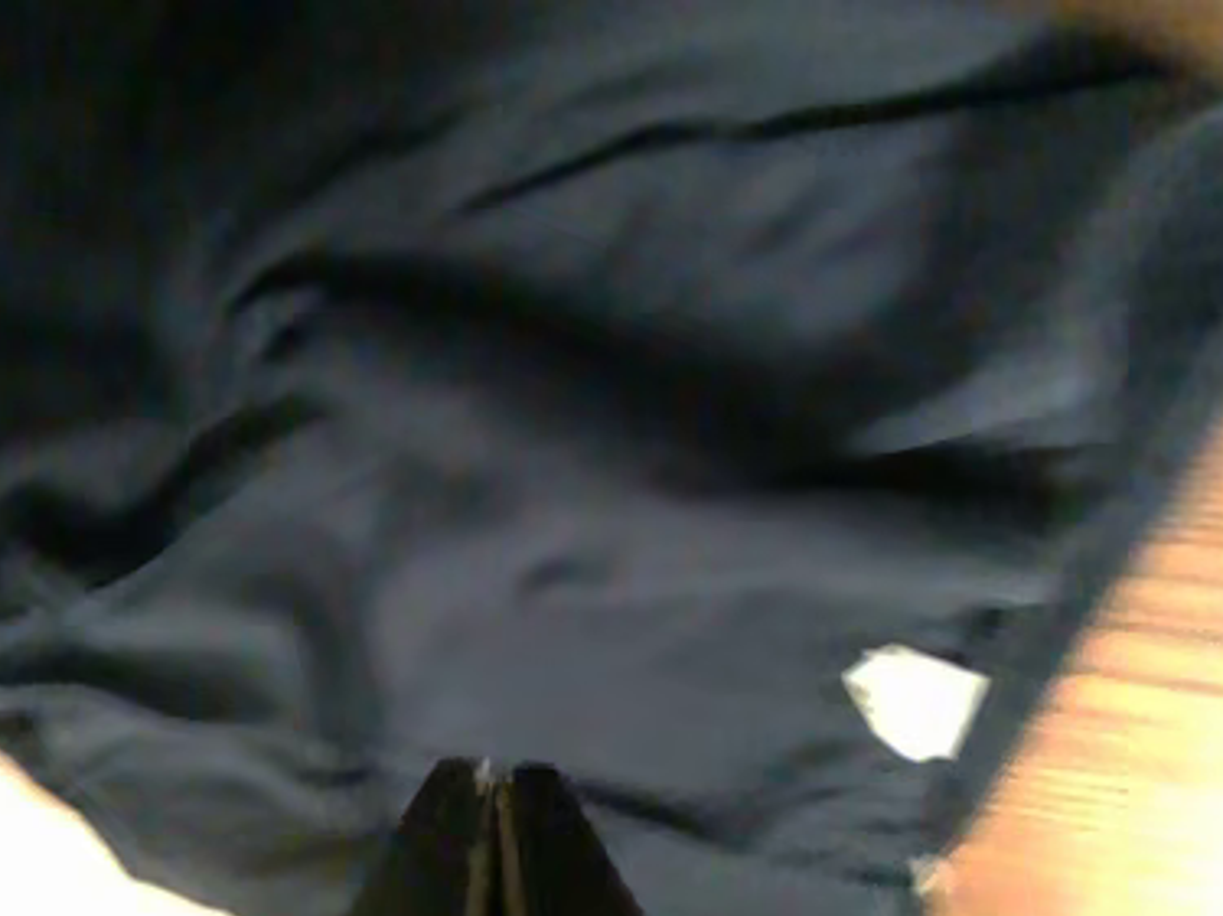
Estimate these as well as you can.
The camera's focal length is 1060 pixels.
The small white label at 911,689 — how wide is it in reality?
I'd say 2.6 centimetres.
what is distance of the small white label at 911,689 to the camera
About 22.1 centimetres.
